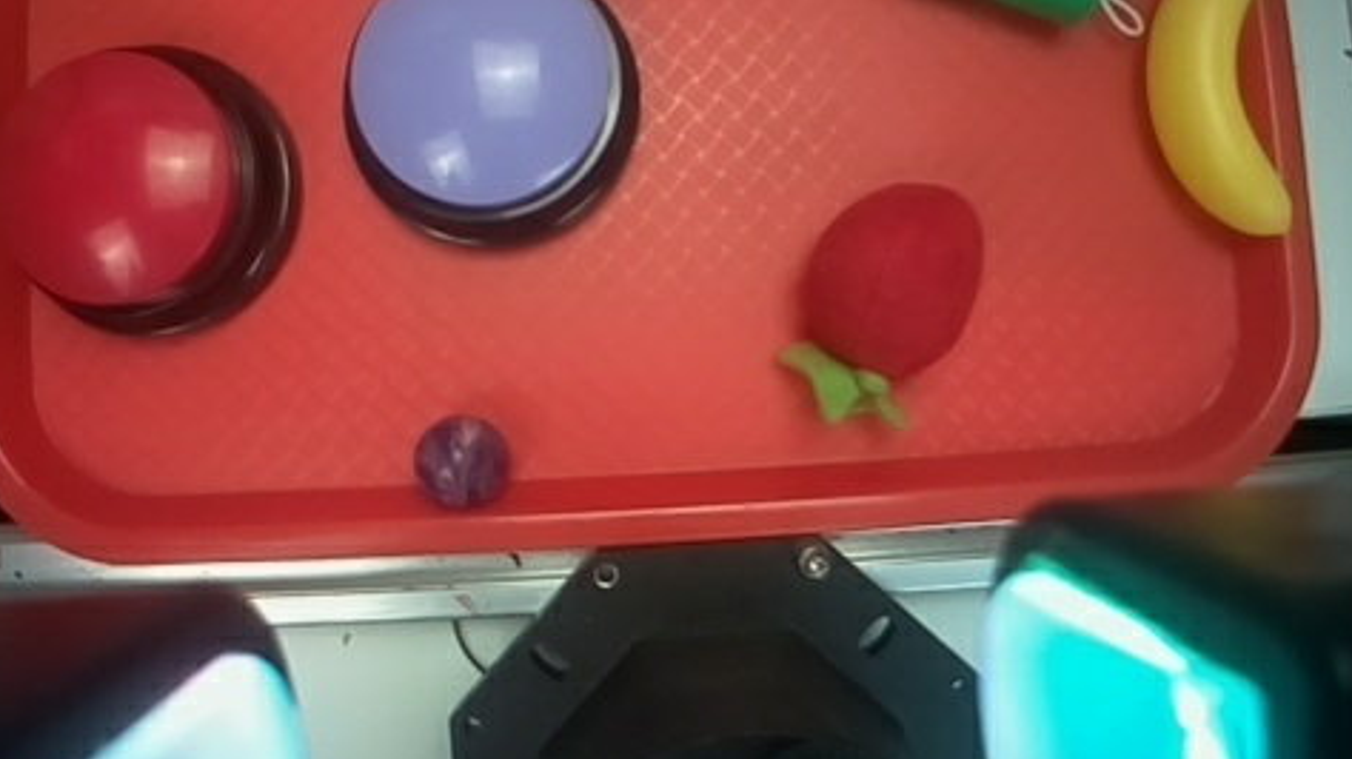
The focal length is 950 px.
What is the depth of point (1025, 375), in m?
0.29
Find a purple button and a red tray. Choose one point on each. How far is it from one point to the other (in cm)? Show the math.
Purple button: pixel (483, 81), depth ≈ 24.9 cm
Red tray: pixel (728, 41), depth ≈ 28.8 cm
Gap across the image ≈ 7.2 cm
Depth gap = 28.8 - 24.9 = 3.9 cm
Distance = √(gap across the image² + depth gap²) = √(7.2² + 3.9²) = 8.2 cm
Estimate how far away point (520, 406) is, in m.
0.28
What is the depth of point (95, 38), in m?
0.28
